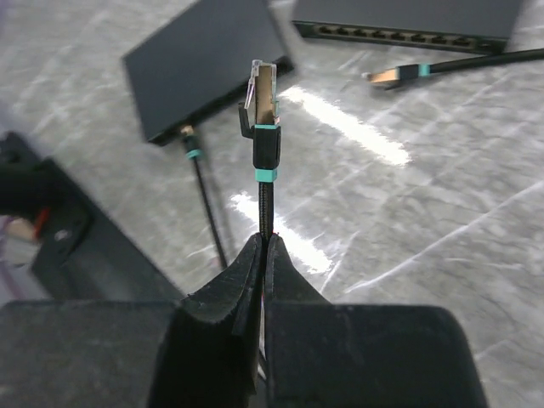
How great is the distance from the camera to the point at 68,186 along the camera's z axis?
38.8 cm

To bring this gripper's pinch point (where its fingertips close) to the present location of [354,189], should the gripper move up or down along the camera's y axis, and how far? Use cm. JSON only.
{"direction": "up", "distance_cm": 2.9}

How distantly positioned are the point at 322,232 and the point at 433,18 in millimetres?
174

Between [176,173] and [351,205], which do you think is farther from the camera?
[176,173]

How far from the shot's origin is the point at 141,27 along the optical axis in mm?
370

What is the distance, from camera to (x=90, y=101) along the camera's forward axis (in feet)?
1.290

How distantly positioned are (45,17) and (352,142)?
0.452 metres

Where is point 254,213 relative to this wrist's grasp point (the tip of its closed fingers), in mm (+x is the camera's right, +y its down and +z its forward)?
(-16, -8, 149)

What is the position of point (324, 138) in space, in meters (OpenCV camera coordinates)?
(0.038, -0.053, 0.279)

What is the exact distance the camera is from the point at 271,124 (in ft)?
0.417

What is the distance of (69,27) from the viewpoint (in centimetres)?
42.0

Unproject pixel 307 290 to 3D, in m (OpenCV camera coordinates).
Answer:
(0.007, 0.023, 0.086)

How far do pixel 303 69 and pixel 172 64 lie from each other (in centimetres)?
12.7

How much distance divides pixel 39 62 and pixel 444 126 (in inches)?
19.53

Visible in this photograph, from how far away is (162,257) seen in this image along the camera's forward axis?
33.4cm

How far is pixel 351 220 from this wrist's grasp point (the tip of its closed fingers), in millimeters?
132

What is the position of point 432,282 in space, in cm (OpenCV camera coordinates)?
(11.1, 5.8, 23.9)

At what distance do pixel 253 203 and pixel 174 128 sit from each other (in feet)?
0.348

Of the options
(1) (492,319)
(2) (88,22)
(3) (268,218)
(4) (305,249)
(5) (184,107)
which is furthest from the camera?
(2) (88,22)

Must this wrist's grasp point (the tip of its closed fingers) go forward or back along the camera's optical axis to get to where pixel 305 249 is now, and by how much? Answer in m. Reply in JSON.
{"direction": "forward", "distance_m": 0.129}

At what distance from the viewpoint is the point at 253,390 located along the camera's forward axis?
7.9cm

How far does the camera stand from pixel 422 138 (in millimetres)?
249

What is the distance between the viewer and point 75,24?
416mm

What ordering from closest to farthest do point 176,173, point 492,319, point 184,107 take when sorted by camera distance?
point 492,319
point 184,107
point 176,173

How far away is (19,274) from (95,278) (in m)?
0.134

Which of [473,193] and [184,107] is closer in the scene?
[473,193]

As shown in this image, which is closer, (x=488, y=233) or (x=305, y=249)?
(x=488, y=233)
